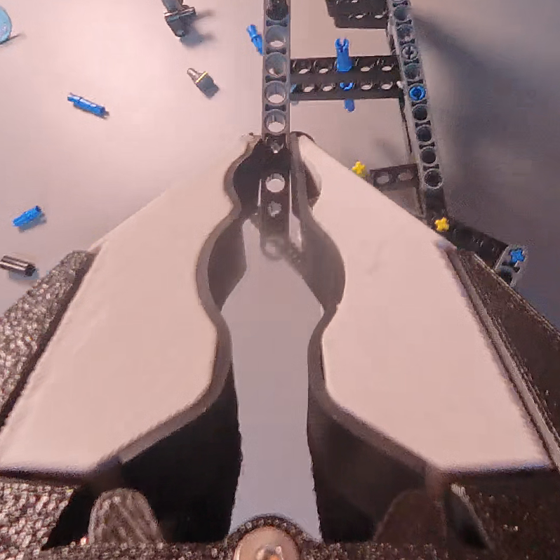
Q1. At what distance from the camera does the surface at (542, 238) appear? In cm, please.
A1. Roughly 22.7 centimetres from the viewpoint.

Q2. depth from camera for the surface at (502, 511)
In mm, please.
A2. About 64 millimetres from the camera.

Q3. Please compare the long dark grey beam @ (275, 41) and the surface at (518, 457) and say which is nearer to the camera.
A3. The surface at (518, 457) is in front.

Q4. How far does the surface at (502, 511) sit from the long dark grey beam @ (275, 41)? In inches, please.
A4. Somewhere around 5.0 inches.

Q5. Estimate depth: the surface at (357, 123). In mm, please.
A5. About 259 millimetres.

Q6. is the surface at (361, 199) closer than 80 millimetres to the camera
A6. No

